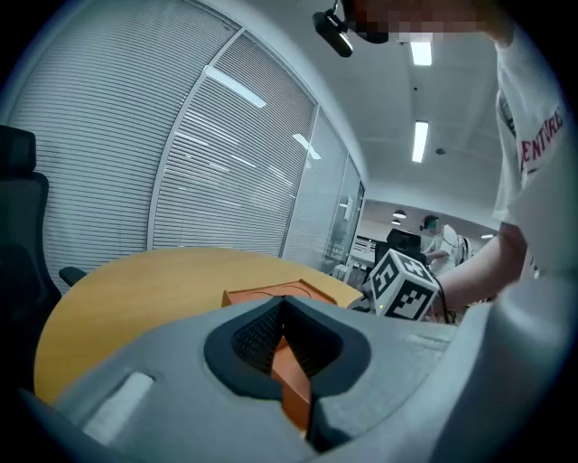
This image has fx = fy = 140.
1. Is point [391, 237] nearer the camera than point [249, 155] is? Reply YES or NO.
NO
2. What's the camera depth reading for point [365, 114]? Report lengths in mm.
around 1894mm
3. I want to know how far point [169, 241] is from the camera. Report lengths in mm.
around 627mm
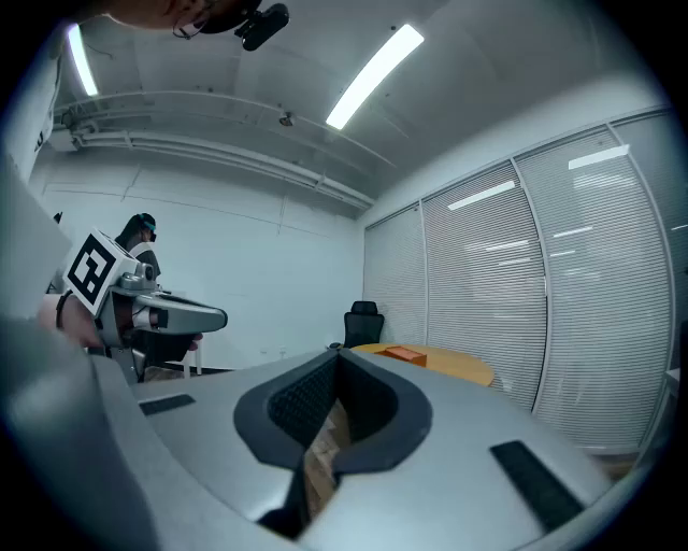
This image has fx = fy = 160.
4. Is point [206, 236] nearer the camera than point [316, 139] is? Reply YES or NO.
YES
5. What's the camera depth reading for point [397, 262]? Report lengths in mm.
around 2089mm
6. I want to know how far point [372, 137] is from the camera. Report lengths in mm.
around 2247mm
